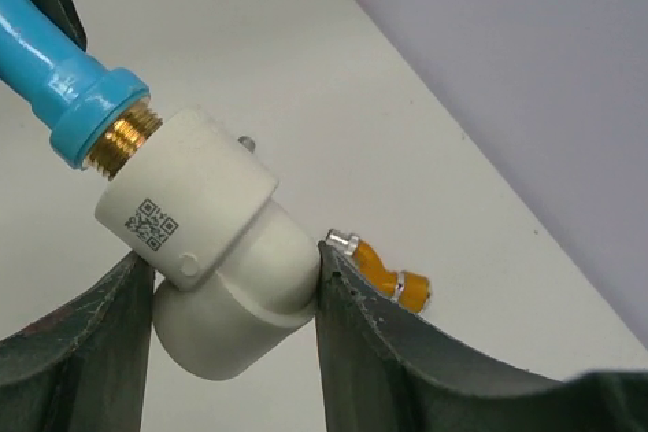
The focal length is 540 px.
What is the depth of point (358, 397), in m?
0.089
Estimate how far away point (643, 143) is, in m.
0.561
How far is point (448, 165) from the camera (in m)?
0.656
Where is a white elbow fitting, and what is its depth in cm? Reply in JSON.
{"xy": [191, 205], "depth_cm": 11.9}
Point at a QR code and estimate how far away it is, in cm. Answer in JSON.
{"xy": [151, 225], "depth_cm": 12.1}
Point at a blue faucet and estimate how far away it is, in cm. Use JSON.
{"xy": [78, 98], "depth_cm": 12.4}
